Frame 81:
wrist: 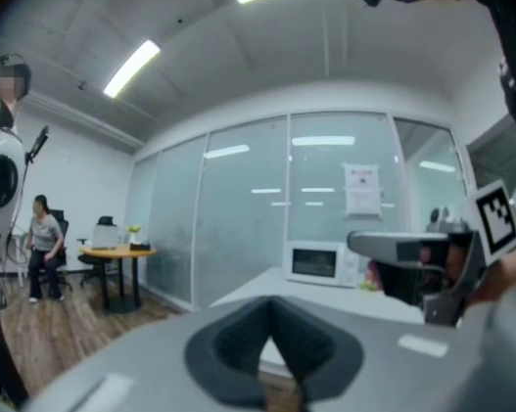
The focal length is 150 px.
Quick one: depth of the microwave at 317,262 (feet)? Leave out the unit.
2.5

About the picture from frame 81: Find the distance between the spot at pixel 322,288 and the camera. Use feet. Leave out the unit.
2.2

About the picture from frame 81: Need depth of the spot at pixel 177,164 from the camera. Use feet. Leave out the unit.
6.5

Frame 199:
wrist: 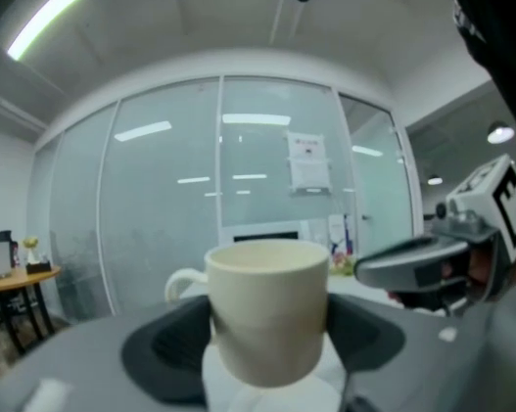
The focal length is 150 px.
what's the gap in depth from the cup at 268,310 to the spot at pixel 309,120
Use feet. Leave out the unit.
3.5

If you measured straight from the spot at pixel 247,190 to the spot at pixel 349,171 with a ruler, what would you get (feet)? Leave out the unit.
2.8

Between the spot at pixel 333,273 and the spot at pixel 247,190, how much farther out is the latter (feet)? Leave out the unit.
1.4

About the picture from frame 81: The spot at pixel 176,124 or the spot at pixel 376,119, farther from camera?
spot at pixel 176,124

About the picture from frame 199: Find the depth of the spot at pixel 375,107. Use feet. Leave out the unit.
4.3

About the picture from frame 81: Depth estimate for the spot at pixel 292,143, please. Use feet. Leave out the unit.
4.6

